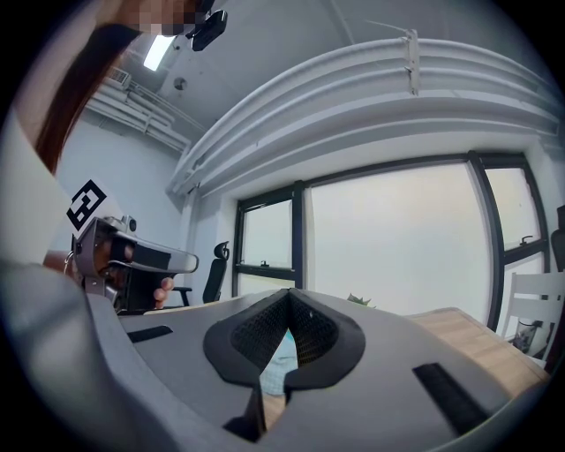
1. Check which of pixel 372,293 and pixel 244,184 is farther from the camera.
pixel 244,184
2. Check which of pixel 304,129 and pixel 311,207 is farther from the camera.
pixel 311,207
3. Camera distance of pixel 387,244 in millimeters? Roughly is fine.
850
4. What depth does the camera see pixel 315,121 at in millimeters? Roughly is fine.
853
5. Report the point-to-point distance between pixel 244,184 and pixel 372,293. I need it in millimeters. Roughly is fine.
1541
